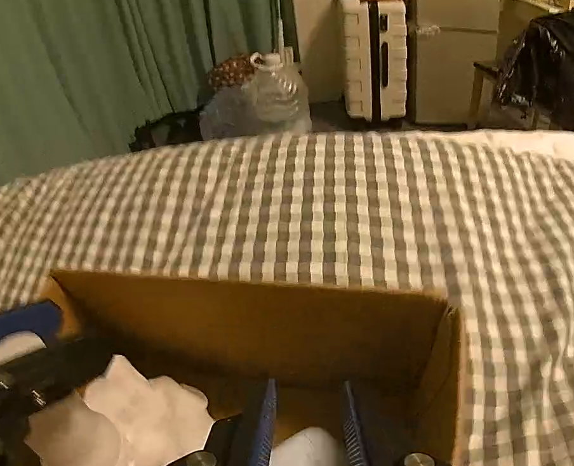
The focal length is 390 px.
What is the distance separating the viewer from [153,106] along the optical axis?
212.1 cm

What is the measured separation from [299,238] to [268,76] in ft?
4.299

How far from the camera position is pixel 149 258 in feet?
1.086

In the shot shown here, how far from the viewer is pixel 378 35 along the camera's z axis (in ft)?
4.818

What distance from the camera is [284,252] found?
30.1cm

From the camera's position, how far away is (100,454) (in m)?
0.145

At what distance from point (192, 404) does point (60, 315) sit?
0.099 m

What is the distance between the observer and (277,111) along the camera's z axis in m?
1.511

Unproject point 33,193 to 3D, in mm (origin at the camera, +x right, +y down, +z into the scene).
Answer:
(-327, -62, 429)

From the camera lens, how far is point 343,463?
177 mm

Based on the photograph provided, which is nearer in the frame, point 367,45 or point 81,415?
point 81,415

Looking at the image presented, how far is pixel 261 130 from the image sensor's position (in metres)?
1.577

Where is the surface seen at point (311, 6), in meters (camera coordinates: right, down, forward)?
(0.108, -1.185, 1.781)

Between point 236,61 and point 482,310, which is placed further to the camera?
point 236,61

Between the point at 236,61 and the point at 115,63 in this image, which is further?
the point at 236,61

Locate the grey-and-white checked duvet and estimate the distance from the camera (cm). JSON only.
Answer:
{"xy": [564, 273], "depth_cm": 25.8}

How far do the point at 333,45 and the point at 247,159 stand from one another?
1.797 m

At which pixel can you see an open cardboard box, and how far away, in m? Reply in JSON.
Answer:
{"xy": [258, 305], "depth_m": 0.170}

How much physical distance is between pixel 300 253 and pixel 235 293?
0.442 feet
